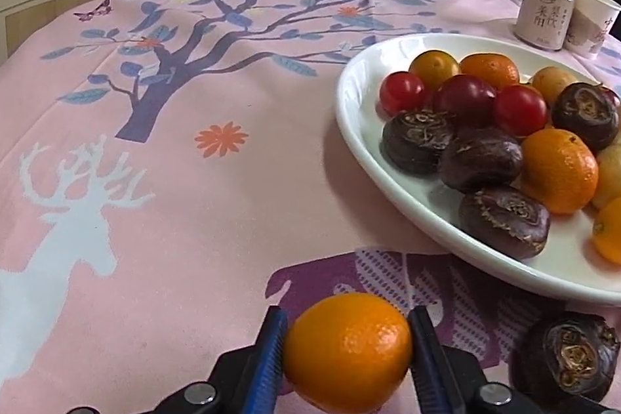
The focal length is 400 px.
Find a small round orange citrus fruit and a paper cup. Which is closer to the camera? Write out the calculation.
Small round orange citrus fruit: pixel (345, 353), depth: about 9.7 cm
Paper cup: pixel (593, 16), depth: about 37.9 cm
Depths: 9.7 < 37.9
Closer to the camera: small round orange citrus fruit
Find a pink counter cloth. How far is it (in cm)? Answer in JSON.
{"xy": [153, 176], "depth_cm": 20.4}
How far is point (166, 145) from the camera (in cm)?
22.4
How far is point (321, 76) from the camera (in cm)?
29.5
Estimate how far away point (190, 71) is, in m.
0.29
